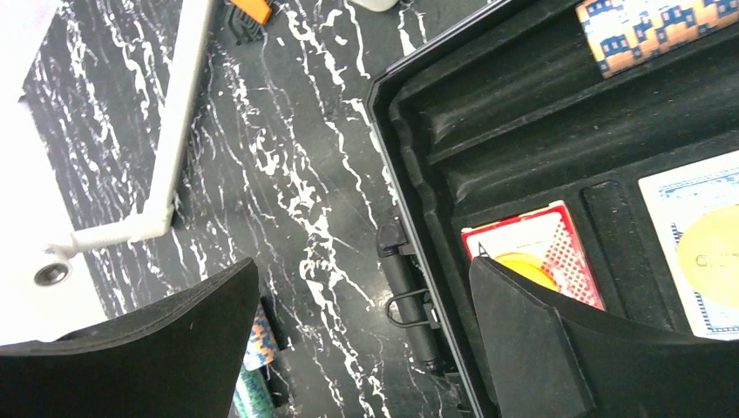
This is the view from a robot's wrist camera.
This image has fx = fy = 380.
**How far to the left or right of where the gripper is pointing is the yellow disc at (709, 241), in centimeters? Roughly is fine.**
right 16 centimetres

